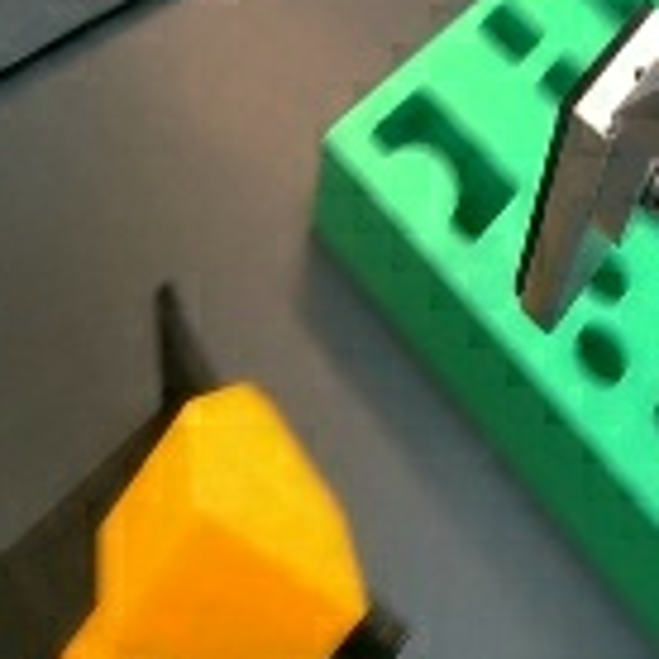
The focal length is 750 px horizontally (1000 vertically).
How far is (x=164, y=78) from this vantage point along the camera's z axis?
0.396m

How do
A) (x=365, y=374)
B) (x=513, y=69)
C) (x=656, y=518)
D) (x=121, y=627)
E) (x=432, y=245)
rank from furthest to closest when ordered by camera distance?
(x=513, y=69) > (x=365, y=374) > (x=432, y=245) > (x=656, y=518) > (x=121, y=627)

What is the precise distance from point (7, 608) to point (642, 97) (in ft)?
0.821

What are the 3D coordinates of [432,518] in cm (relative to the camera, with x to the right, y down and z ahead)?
(4.4, 5.9, 32.3)

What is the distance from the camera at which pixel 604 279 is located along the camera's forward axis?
33.8 cm

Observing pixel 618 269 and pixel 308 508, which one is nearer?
pixel 308 508

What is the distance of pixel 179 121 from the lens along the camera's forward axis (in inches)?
15.20

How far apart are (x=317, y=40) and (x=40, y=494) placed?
23.9cm

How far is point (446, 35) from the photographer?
0.371m

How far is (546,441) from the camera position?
0.310m

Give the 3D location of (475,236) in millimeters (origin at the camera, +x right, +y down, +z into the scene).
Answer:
(73, -35, 369)

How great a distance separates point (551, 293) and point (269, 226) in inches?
9.97

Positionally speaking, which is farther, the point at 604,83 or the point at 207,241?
the point at 207,241

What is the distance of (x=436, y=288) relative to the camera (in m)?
0.320

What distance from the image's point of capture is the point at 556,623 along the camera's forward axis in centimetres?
31.4

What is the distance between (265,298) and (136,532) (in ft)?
0.523

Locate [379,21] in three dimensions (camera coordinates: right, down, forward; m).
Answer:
(0.030, -0.140, 0.440)

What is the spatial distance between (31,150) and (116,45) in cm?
6.9

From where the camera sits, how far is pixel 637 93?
100 mm

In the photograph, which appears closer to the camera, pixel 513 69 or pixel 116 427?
pixel 116 427

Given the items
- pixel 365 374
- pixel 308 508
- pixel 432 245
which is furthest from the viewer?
pixel 365 374

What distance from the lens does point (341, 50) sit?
425mm

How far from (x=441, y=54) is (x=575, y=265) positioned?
10.27 inches
